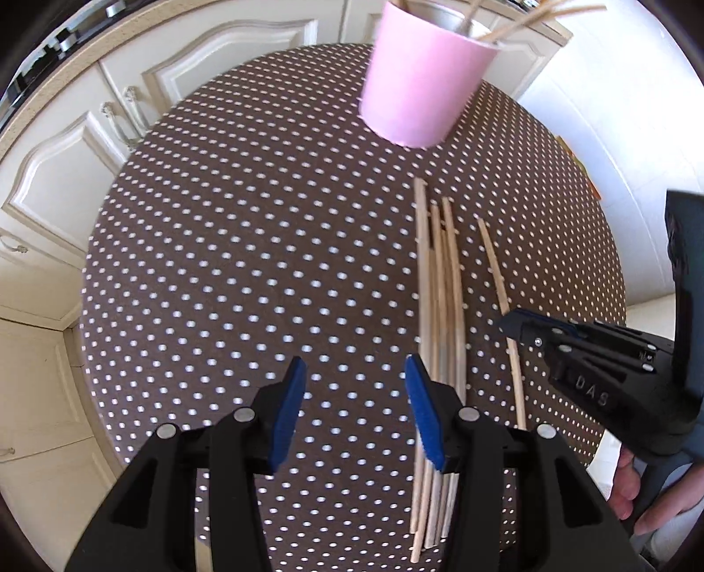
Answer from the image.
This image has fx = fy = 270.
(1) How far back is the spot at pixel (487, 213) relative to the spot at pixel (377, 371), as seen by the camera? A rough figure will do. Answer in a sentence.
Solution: From the viewpoint, the spot at pixel (487, 213) is farther than the spot at pixel (377, 371) by approximately 38 millimetres.
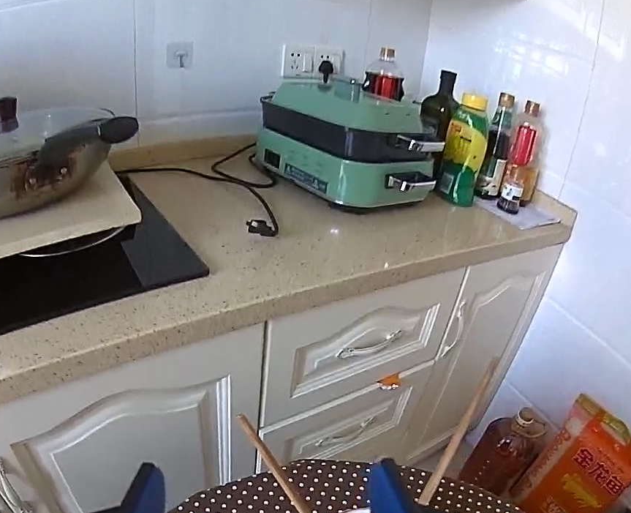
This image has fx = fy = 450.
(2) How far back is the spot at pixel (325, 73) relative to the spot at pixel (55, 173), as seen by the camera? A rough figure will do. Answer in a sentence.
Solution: From the viewpoint, the spot at pixel (325, 73) is farther than the spot at pixel (55, 173) by approximately 604 millimetres.
